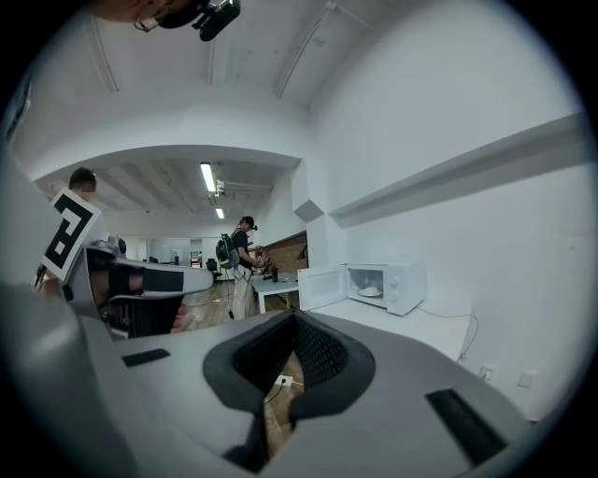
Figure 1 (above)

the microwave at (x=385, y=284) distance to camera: 0.68 meters
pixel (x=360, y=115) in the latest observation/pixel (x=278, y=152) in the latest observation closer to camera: Pixel (x=360, y=115) in the latest observation
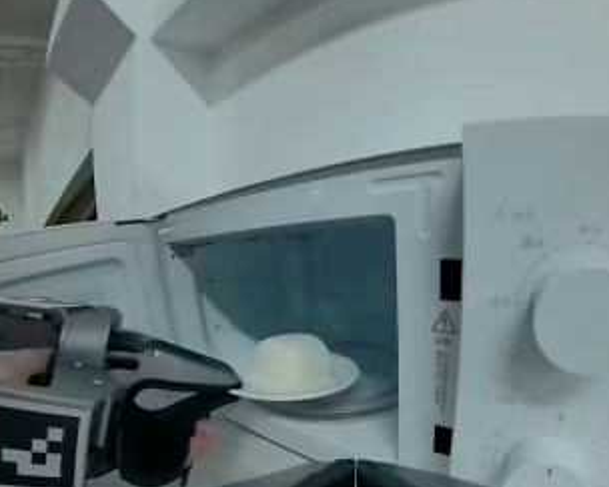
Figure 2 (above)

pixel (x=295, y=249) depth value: 0.50 meters
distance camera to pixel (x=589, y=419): 0.07 meters
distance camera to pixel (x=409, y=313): 0.16 meters
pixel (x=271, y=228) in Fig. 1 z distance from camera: 3.52 meters
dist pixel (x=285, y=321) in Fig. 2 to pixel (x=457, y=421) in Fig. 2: 0.39 meters
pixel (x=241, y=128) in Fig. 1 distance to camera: 1.22 meters
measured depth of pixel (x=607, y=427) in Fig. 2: 0.07 meters
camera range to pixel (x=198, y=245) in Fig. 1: 4.95 meters
